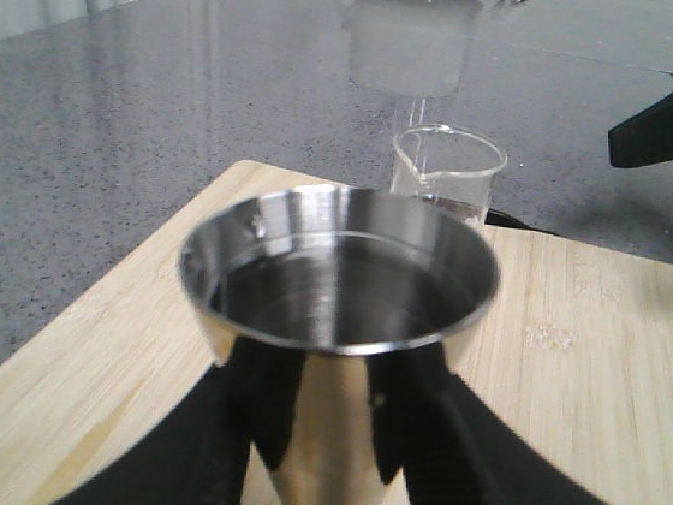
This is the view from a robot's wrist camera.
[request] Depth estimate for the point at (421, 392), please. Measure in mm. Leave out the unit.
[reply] 83
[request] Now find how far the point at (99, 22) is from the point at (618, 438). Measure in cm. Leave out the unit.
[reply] 62.0
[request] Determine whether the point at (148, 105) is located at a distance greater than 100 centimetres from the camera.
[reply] No
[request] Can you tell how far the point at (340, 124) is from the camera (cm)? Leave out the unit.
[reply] 46.6
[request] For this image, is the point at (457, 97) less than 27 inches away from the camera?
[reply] Yes
